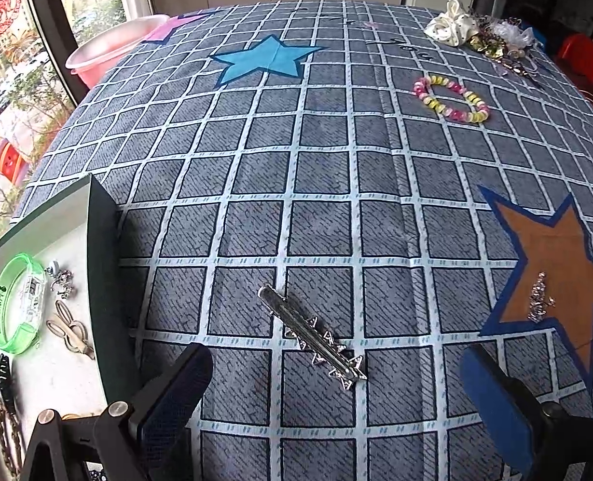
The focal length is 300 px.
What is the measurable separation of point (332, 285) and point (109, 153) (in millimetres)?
229

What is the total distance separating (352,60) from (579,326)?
1.025 feet

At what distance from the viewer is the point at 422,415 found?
112 mm

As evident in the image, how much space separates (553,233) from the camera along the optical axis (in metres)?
0.154

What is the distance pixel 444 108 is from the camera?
216 millimetres

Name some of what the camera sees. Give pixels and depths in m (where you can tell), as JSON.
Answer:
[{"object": "pink-and-yellow bead bracelet", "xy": [449, 99]}, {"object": "green bangle", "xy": [18, 302]}, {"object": "silver hair clip", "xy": [312, 338], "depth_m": 0.131}, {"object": "tray", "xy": [102, 239], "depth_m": 0.151}, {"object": "pink basin", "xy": [105, 48]}]

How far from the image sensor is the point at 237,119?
0.224m

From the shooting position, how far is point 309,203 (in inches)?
6.91

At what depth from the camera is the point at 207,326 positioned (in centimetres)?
14.4

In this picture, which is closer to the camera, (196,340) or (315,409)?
(315,409)

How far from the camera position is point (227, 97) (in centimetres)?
24.1

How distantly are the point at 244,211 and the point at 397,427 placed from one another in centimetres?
14.3

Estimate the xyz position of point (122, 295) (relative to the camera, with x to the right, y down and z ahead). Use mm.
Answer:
(-104, 30, 152)

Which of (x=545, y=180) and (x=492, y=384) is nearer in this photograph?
(x=492, y=384)

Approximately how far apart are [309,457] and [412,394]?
0.187 feet

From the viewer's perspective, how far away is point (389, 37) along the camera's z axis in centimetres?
30.7

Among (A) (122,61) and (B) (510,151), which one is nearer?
(B) (510,151)

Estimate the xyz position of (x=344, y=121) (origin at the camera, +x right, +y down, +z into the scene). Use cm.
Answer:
(3.5, -9.2, 21.4)
